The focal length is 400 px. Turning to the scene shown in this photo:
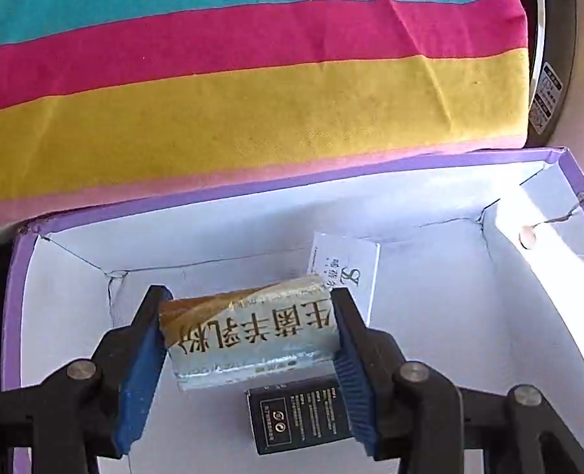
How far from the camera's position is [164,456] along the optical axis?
225 millimetres

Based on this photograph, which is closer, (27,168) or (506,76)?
(27,168)

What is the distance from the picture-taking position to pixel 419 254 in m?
0.284

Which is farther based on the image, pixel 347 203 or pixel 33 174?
pixel 347 203

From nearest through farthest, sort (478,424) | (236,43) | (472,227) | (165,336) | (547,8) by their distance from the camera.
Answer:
(478,424), (165,336), (236,43), (547,8), (472,227)

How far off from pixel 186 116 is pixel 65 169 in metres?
0.051

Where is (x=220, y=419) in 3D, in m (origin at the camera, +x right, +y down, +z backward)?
(-0.043, 0.119, -0.235)

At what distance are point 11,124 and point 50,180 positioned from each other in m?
0.037

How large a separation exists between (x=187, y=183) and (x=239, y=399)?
0.520 feet

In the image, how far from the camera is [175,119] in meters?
0.141

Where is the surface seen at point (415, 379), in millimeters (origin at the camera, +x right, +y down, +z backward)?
(27, 31, -78)

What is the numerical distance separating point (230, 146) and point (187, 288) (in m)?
0.143

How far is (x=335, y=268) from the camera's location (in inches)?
7.45

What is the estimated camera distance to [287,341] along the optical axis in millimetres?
100

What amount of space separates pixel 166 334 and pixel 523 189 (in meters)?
0.241

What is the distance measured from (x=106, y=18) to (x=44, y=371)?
17.7 cm

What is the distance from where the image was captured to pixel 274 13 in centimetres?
16.2

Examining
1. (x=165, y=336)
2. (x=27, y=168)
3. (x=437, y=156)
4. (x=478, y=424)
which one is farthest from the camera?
(x=437, y=156)

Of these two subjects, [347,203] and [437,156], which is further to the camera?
[347,203]

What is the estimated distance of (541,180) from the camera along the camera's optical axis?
216mm

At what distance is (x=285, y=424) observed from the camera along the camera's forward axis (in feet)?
0.680

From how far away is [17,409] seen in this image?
0.212 ft

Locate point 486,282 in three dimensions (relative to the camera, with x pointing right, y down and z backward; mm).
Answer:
(152, 38, -282)
